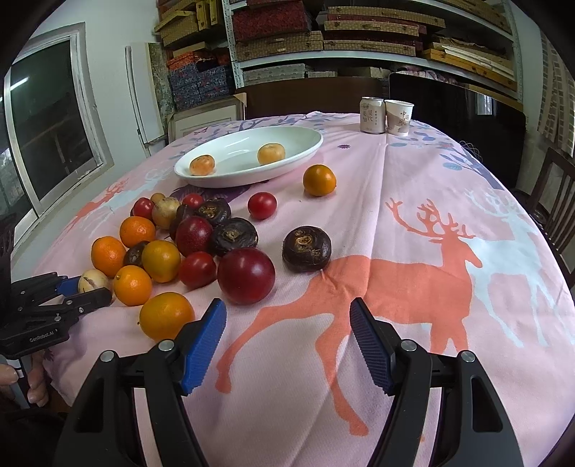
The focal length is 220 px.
> I'd like to know the distance between the point at x=199, y=282 and the point at x=329, y=107. (Unit: inches) Digits only.
50.0
> I'd like to know the distance between the point at x=345, y=106 and the point at x=314, y=336. (Unit: inches) Digits only.
50.8
> I'd like to know the distance between the point at x=118, y=245 and the point at x=300, y=374. (Unit: inches) Digits only.
8.3
> How much distance separates the camera from the point at x=314, y=336 (inches)? Digits only.
5.0
> How far from the camera would you say the point at x=300, y=374 is (inches)? Digits only.
4.3
> Report the depth value at the point at x=118, y=245. (Unit: inches) Digits only.
7.2
> Give me the depth of the point at x=329, y=107. (Unit: inches) Digits only.
42.6
